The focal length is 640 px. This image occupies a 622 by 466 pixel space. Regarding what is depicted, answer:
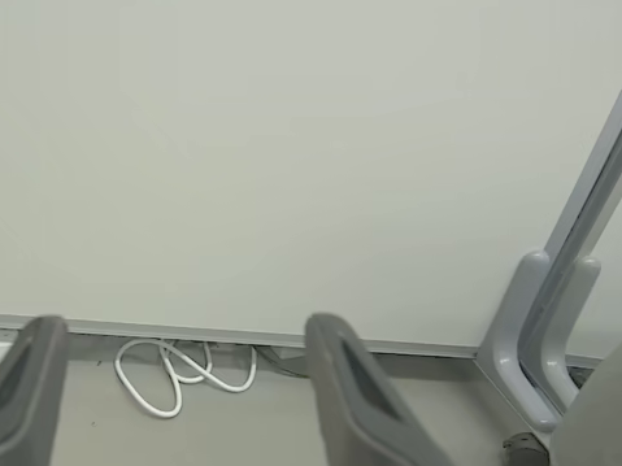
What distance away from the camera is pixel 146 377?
0.833 metres

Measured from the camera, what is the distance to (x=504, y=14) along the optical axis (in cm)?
73.8

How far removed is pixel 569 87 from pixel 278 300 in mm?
424

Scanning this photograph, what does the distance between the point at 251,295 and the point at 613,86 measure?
49.4 cm

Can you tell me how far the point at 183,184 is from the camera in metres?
0.733

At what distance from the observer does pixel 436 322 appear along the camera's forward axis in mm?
926

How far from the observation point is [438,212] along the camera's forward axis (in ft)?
2.748

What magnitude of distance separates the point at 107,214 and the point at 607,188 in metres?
0.633

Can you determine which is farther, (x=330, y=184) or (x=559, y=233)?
(x=559, y=233)

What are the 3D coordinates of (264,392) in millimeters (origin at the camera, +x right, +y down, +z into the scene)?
(-62, 221, 869)

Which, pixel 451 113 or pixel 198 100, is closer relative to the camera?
pixel 198 100

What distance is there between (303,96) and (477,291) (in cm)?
38.4

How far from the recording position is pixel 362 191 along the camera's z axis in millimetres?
798

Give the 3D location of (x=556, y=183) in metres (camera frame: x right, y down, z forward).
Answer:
(0.305, -0.060, 0.860)

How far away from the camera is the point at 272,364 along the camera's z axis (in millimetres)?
930

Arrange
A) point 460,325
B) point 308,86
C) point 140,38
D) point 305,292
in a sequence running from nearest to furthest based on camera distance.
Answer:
1. point 140,38
2. point 308,86
3. point 305,292
4. point 460,325

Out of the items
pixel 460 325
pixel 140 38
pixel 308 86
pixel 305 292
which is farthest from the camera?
pixel 460 325

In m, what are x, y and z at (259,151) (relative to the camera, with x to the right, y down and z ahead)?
(-0.059, -0.093, 0.739)

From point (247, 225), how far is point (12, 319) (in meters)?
0.321

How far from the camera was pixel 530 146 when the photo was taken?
82.5cm

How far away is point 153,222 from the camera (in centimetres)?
74.5

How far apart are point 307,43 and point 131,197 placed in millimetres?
257

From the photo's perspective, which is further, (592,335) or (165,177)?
(592,335)
